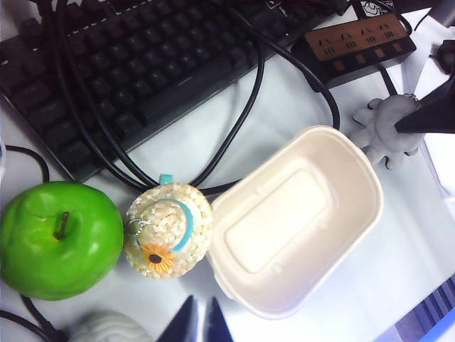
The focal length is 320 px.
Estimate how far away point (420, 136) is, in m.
0.362
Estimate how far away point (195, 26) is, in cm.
33.3
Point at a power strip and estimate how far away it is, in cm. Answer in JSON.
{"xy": [355, 43], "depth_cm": 43.7}
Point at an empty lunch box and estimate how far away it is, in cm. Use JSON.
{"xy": [355, 214], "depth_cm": 36.2}
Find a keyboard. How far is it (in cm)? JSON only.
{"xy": [143, 64], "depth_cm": 30.0}
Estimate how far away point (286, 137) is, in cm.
38.2
